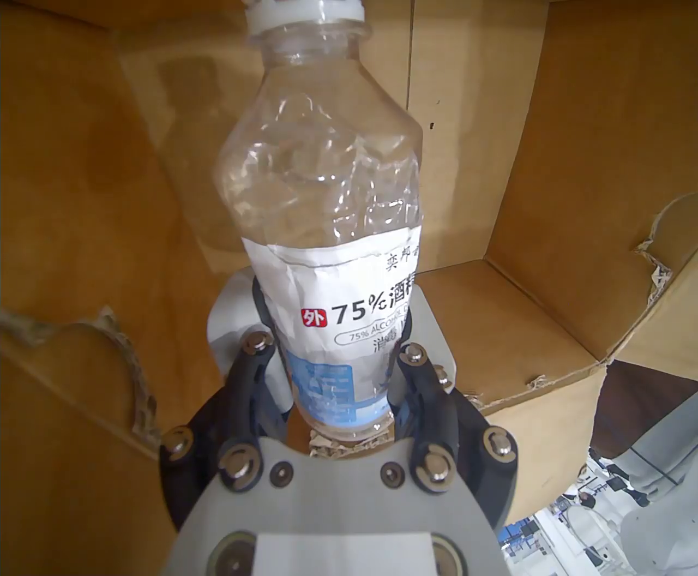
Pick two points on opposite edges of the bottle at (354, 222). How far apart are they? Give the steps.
Physical size ~ 5.3 cm
Endpoints: (234, 222), (421, 222)
Apparent size = 421 - 234 = 187 px
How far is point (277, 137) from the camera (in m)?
0.062
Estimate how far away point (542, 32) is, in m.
0.183
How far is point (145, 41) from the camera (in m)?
0.128
